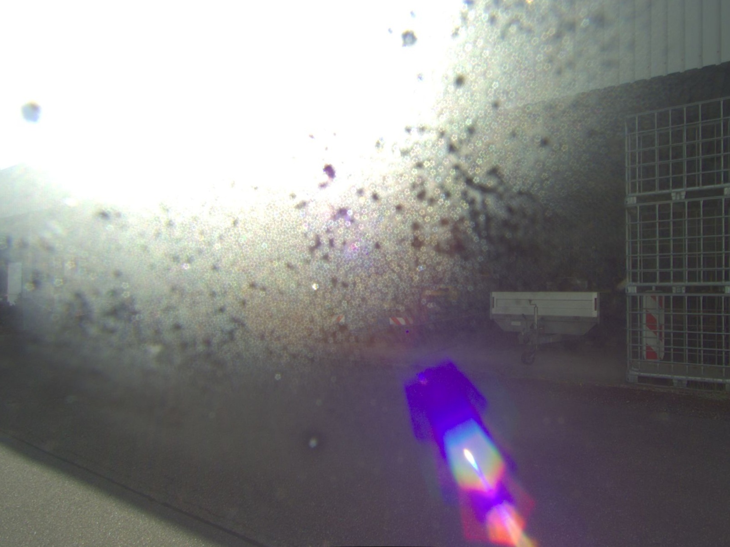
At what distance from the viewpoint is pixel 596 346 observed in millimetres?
8818

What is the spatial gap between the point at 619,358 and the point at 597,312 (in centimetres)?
108

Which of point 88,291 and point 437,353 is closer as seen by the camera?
point 437,353

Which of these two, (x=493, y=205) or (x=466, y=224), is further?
(x=466, y=224)

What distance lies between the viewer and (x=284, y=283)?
1122cm

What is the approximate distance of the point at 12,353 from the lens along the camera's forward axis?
386 inches

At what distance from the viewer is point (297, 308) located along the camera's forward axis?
11123 mm

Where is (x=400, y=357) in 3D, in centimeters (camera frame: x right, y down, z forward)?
(65, 146, 804)

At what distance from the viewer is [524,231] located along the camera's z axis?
20.6 m

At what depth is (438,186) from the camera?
16.5 metres

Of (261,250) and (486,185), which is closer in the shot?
(486,185)

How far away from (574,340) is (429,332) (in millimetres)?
4388

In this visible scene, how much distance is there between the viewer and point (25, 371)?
7790 millimetres

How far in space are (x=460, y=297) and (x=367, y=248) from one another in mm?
2832

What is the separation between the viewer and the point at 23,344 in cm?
1103

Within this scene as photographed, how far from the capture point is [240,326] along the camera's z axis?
1118 cm

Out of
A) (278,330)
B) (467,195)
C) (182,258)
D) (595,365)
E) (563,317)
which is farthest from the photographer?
(182,258)

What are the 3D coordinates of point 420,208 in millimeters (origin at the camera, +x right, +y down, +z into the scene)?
(2483, -2747, 19860)

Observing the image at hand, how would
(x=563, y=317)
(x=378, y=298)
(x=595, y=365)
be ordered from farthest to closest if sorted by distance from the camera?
(x=378, y=298) > (x=563, y=317) > (x=595, y=365)

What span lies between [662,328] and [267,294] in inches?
343

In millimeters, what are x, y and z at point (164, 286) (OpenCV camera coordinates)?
(-8196, 527, 18662)

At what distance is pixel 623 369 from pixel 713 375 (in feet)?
4.18

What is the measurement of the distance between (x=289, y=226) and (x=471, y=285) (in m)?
15.4
